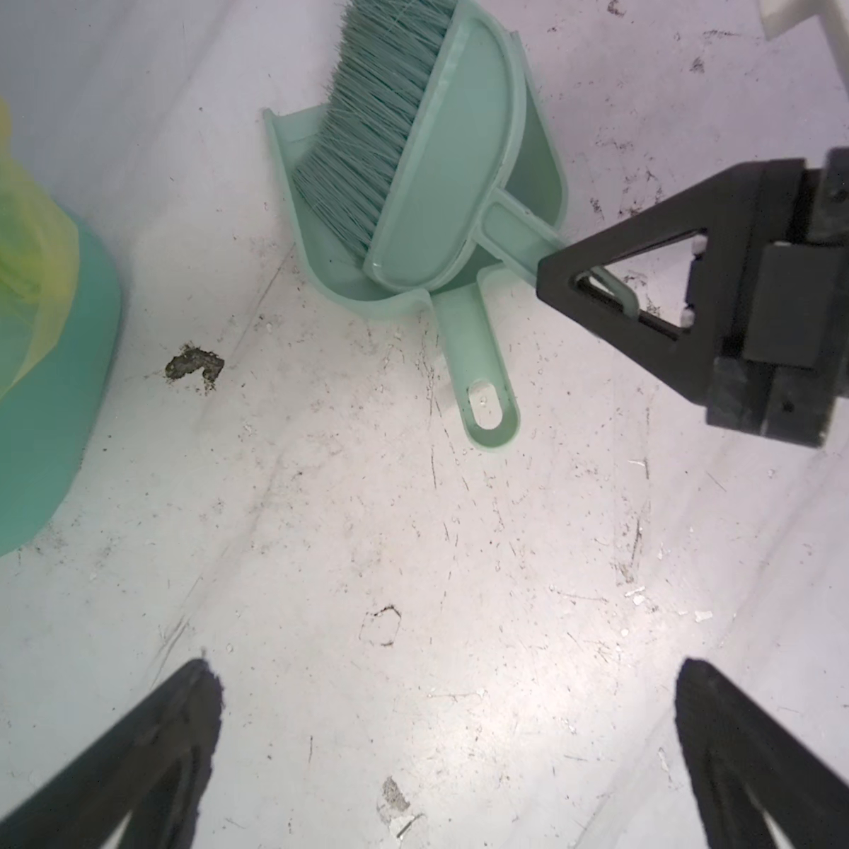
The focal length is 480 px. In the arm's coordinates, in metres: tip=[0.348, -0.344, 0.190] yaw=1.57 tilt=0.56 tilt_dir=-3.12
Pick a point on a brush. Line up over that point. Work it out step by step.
Brush: at (440, 147)
Spot straight below the gripper: (449, 549)
Gap right in the picture ~ -0.004 m
Gap up in the picture ~ 0.176 m
Picture right, in the arm's axes = (cos(yaw), sin(yaw)) = (cos(1.57), sin(1.57)) = (0.001, 1.000)
Picture up, in the arm's axes = (-sin(yaw), cos(yaw)) = (-1.000, 0.001)
Move = gap right * picture right + gap up * picture up = -0.004 * (0.001, 1.000) + 0.176 * (-1.000, 0.001) = (-0.176, -0.004) m
New position = tip + move = (0.348, -0.344) + (-0.176, -0.004) = (0.172, -0.348) m
Length of the move = sqrt((-0.176)**2 + (-0.004)**2) = 0.176 m
Lined up before moving (within 0.02 m)? 0.176 >= 0.02, so no
